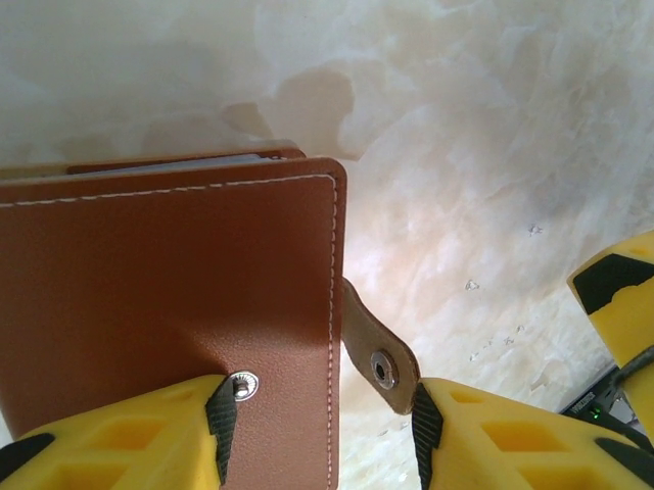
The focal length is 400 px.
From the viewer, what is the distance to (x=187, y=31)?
0.087 metres

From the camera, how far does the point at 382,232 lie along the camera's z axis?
0.479 feet

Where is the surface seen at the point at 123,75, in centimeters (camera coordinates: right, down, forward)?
(-4.1, -3.6, 8.3)

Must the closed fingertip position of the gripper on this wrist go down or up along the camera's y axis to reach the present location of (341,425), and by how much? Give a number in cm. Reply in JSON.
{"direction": "down", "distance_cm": 4.4}

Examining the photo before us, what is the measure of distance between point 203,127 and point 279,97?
22 millimetres

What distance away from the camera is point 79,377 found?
3.12 inches

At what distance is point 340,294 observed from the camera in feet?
0.312

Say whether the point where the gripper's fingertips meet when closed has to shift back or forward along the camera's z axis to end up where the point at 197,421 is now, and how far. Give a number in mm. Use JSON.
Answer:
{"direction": "back", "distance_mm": 24}

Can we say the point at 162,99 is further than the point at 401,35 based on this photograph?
No

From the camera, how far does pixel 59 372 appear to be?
0.077m

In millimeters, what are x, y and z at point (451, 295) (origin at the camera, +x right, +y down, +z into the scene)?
(62, 22, 190)

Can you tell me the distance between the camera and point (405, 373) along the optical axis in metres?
0.095

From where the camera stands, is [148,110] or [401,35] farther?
[401,35]

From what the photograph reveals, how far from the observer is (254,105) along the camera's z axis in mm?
102

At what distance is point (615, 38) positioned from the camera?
0.628 feet

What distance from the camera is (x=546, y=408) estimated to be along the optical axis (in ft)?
1.158

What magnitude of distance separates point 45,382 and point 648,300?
163 mm

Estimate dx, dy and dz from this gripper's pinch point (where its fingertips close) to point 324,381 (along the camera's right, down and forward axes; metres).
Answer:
(0.000, 0.000, 0.009)

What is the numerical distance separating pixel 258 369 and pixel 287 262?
0.028m

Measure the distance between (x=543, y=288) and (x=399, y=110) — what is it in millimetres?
180

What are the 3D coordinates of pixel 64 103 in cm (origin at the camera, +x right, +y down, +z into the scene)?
(-5.1, -2.9, 7.9)

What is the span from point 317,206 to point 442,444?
0.169ft

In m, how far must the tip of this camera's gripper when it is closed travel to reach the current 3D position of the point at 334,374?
0.010

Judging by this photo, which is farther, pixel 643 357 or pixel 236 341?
pixel 643 357

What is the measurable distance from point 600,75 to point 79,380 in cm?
24.7

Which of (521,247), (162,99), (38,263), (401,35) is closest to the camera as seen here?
(38,263)

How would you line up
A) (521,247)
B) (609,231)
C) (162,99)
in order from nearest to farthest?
(162,99), (521,247), (609,231)
